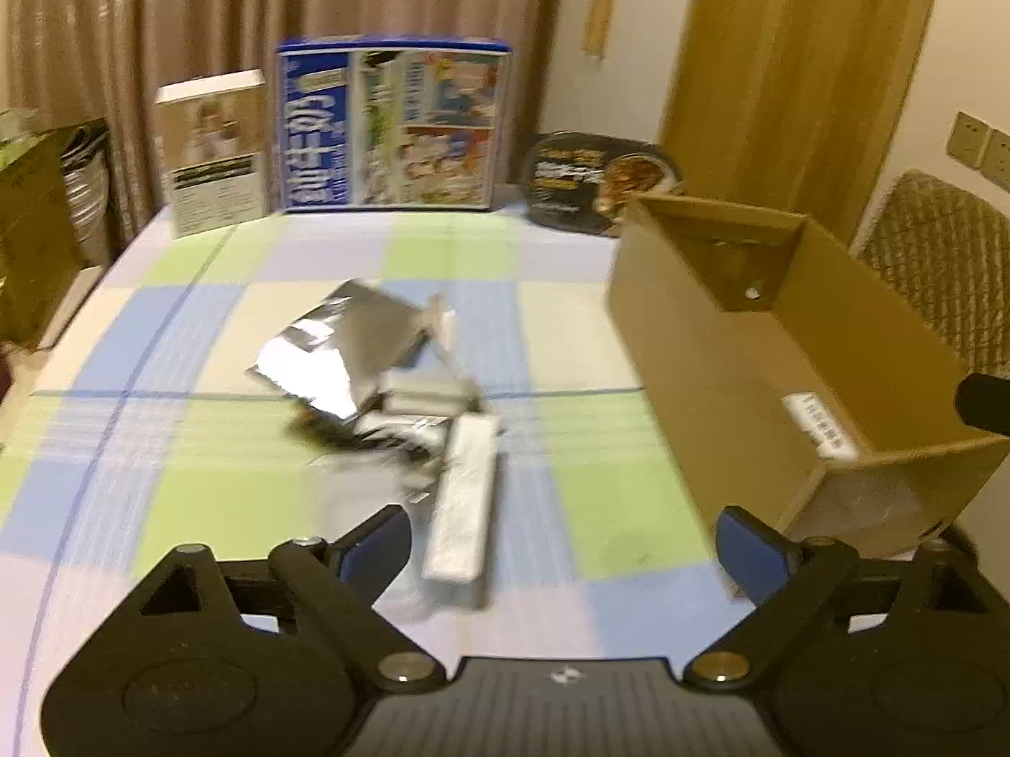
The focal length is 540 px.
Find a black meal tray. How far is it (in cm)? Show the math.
Position in the image: (601, 177)
Opposite edges: (522, 175), (650, 191)
Apparent span = √((650 - 522)² + (191 - 175)²) = 129 px
True span ≈ 16.3 cm
Depth = focal length · true span / apparent span = 540 · 16.3 / 129 = 68.2 cm
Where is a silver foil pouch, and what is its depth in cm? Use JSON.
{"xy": [338, 350], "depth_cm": 35.1}
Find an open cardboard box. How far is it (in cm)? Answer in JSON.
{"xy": [691, 328], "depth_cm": 36.0}
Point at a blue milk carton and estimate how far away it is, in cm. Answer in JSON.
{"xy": [392, 124], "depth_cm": 56.9}
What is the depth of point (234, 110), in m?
0.48
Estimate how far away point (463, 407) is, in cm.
35.8
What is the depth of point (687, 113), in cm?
75.1
